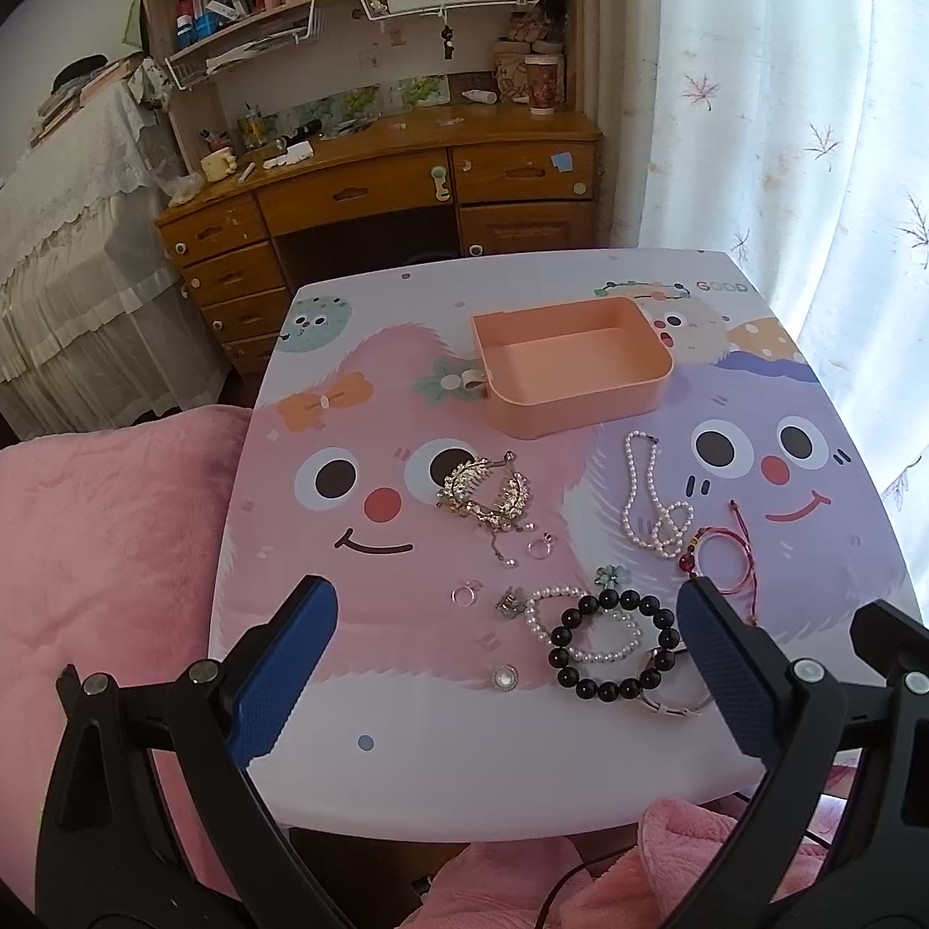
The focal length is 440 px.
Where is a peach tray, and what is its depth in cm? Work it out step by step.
Position in the image: (584, 362)
Opposite edges: (487, 380), (666, 348)
Apparent size = √((666 − 487)² + (380 − 348)²) = 182 px
Actual size ≈ 18.5 cm
Depth = focal length × actual size / apparent size = 440 × 18.5 / 182 = 44.7 cm
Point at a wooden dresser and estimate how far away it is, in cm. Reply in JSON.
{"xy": [513, 176], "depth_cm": 87.9}
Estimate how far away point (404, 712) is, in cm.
27.3
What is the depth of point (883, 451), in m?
0.339
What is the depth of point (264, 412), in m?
0.441
